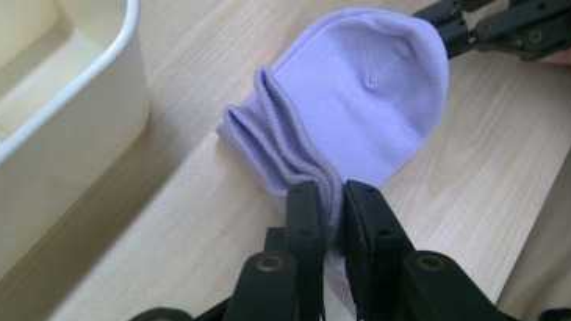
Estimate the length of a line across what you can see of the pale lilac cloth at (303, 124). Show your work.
Actual span: about 8.4 cm
Endpoints: (248, 99), (397, 168)
Span in the image = sqrt((397 - 248)^2 + (168 - 99)^2) = 164 px
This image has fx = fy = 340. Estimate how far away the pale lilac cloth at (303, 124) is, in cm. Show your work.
Depth = focal length * actual span / span in the image = 340 * 8.4 / 164 = 17.4 cm
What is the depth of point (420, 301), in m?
0.062
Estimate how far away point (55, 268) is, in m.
0.141
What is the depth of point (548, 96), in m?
0.237
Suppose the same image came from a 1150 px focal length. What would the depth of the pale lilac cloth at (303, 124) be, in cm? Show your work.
Depth = focal length * actual span / span in the image = 1150 * 8.4 / 164 = 58.9 cm
